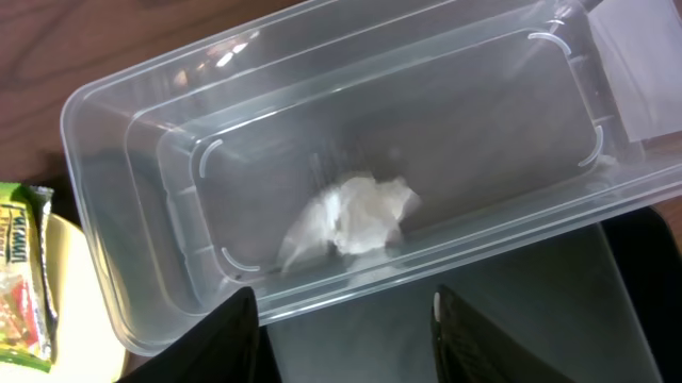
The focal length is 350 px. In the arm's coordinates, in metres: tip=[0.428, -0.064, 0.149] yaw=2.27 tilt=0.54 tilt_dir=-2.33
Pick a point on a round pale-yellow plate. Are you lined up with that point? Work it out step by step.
Round pale-yellow plate: at (91, 351)
Going straight down, the gripper lands at: (348, 279)
Offset right in the image ≈ -0.193 m
Offset up in the image ≈ -0.068 m
Image right, in the arm's axes = (cos(yaw), sin(yaw)) = (cos(2.27), sin(2.27)) = (-0.644, 0.765)
Image up, in the arm's axes = (-sin(yaw), cos(yaw)) = (-0.765, -0.644)
Move = offset right × image right + offset up × image up = -0.193 × (-0.644, 0.765) + (-0.068) × (-0.765, -0.644) = (0.176, -0.104) m
New position = tip + move = (0.428, -0.064) + (0.176, -0.104) = (0.604, -0.168) m
Distance to move = √(0.176² + (-0.104)²) = 0.204 m
Lined up (within 0.02 m)? 0.204 ≥ 0.02, so no
